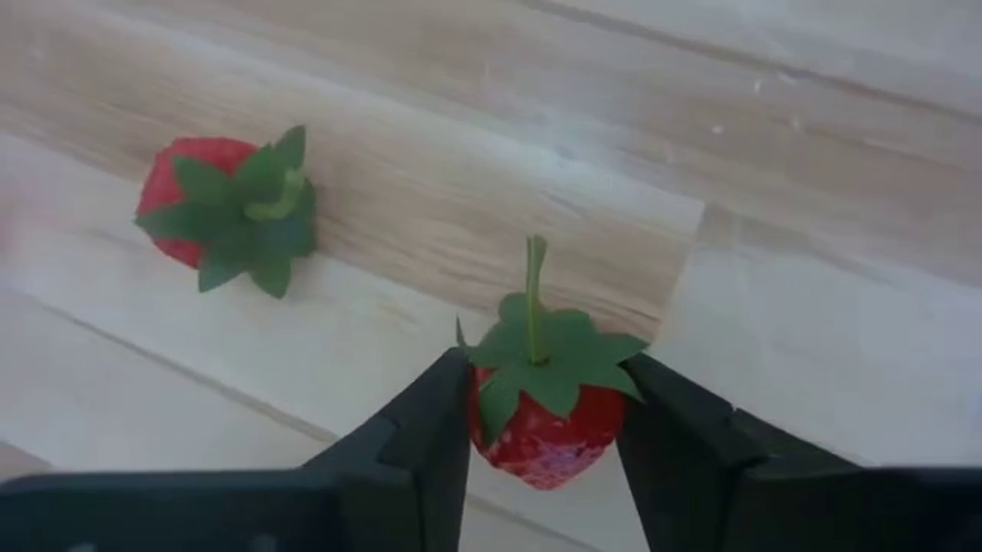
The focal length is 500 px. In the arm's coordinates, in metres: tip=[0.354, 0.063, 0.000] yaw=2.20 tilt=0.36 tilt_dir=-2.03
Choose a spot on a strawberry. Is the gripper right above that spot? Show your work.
Strawberry: at (550, 384)
Going straight down, the gripper lands at: (541, 363)
Error right in the image ~ 0.002 m
Error up in the image ~ 0.000 m
Image right, in the arm's axes = (cos(yaw), sin(yaw)) = (cos(2.20), sin(2.20)) = (-0.589, 0.808)
Image up, in the arm's axes = (-sin(yaw), cos(yaw)) = (-0.808, -0.589)
Move = error right * image right + error up * image up = 0.002 * (-0.589, 0.808) + 0.000 * (-0.808, -0.589) = (-0.001, 0.002) m
Target = tip + move = (0.354, 0.063) + (-0.001, 0.002) = (0.353, 0.065) m
Distance to move = sqrt((-0.001)**2 + 0.002**2) = 0.002 m
Lined up (within 0.02 m)? 0.002 < 0.02, so yes
